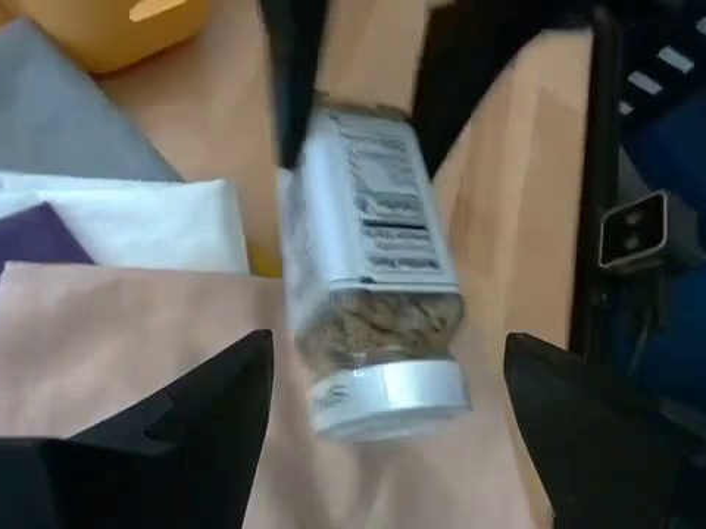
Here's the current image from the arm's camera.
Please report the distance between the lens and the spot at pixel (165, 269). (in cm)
20.0 centimeters

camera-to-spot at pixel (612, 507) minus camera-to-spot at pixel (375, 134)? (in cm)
-8.4 centimeters

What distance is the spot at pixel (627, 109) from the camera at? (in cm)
67.6 centimeters

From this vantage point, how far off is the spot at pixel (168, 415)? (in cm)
6.3 centimeters

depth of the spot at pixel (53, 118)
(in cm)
20.3 centimeters

